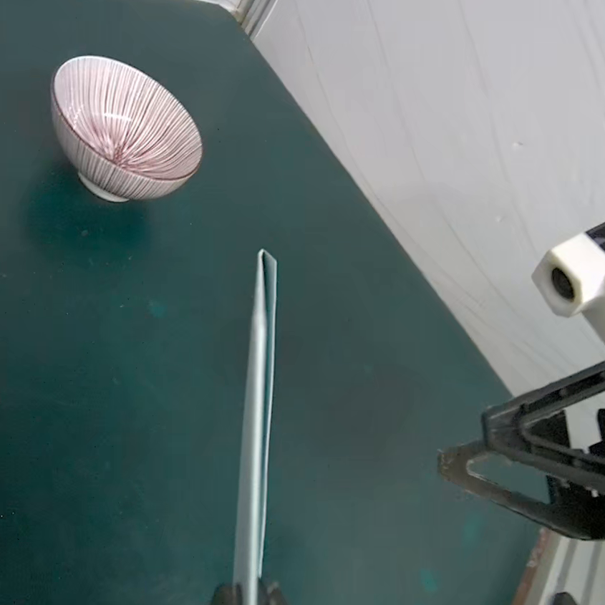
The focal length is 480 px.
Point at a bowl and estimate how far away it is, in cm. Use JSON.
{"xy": [127, 133], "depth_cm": 39.2}
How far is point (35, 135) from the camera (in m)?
0.367
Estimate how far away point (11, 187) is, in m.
0.333
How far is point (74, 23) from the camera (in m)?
0.465
